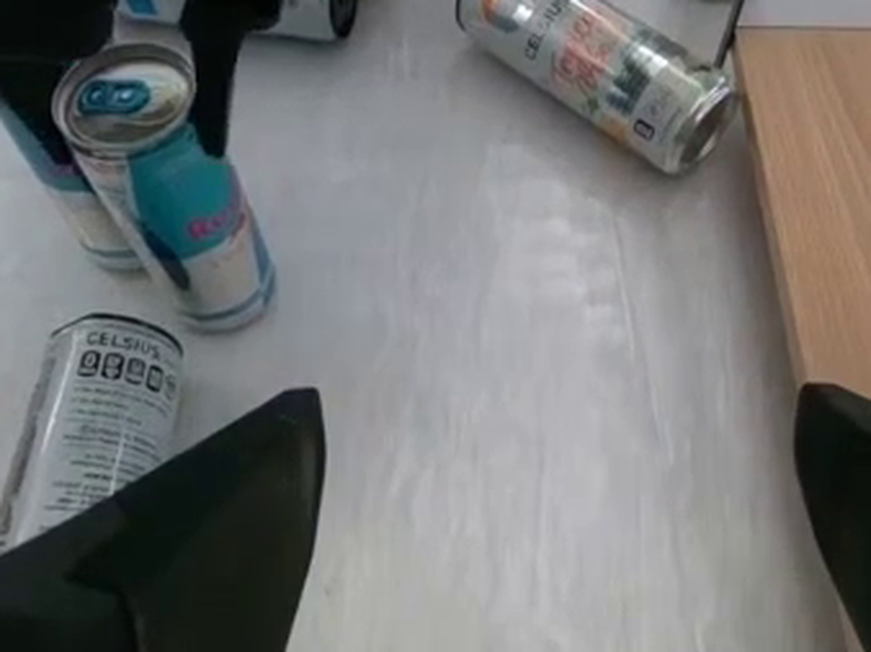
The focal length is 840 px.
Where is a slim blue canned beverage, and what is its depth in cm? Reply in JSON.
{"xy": [166, 186], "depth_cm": 31.1}
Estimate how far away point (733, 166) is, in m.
0.45
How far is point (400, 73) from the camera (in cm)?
48.9
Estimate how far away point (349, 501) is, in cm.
35.8
